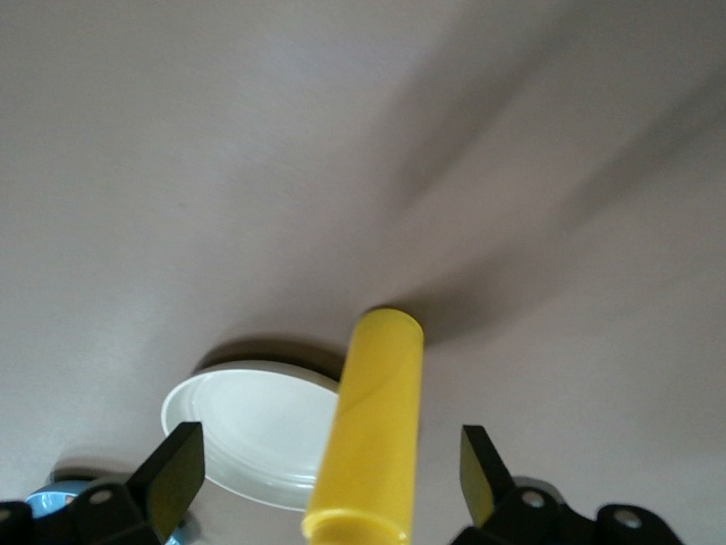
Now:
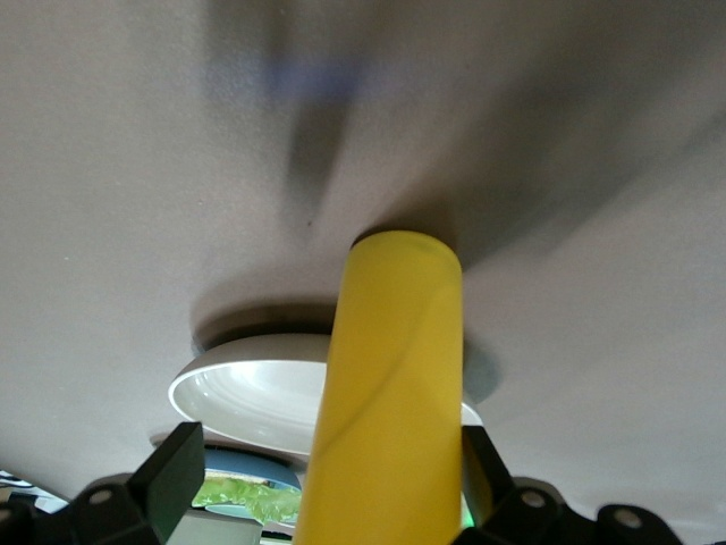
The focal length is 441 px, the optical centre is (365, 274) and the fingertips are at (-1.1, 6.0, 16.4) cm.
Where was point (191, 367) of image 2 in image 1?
[199, 373]
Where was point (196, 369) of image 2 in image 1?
[205, 373]
